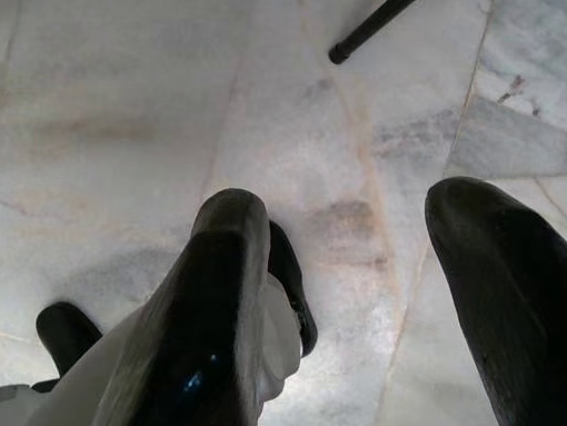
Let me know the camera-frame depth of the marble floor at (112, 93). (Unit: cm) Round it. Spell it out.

sixty-four centimetres

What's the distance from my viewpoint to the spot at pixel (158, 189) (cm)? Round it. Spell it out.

sixty-five centimetres

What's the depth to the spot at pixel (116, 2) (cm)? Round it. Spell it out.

sixty-three centimetres

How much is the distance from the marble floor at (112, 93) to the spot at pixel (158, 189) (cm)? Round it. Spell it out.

fifteen centimetres

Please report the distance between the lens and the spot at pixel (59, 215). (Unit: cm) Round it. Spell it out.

sixty-six centimetres

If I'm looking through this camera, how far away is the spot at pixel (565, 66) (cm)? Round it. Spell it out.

sixty-one centimetres

